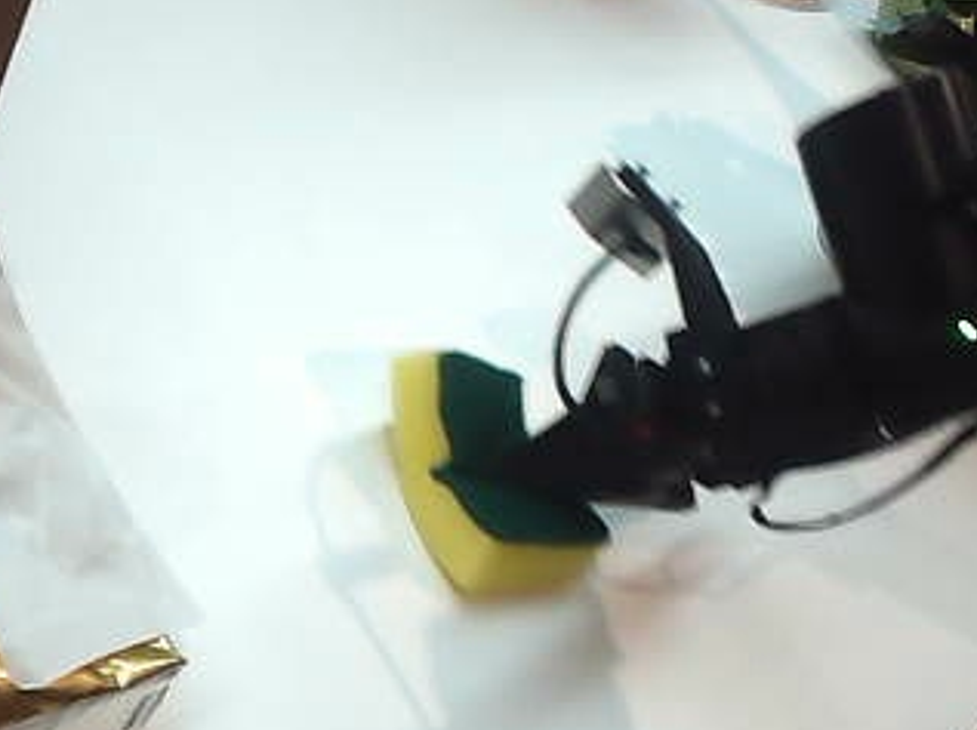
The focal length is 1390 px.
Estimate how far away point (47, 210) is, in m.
0.54
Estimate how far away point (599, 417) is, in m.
0.53
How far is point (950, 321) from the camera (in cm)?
47.4
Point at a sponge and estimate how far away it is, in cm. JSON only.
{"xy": [503, 540], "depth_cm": 52.8}
